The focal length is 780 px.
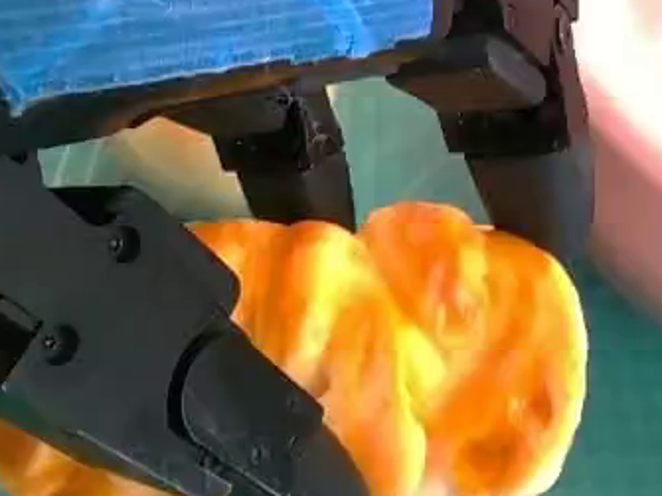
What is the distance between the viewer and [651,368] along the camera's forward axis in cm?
24.5

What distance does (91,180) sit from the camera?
10.72 inches

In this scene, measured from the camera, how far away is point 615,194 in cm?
19.9

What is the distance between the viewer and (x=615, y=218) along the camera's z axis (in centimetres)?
20.6

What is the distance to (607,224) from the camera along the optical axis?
212mm

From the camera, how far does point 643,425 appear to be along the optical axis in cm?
23.3

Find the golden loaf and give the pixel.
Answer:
[396,378]
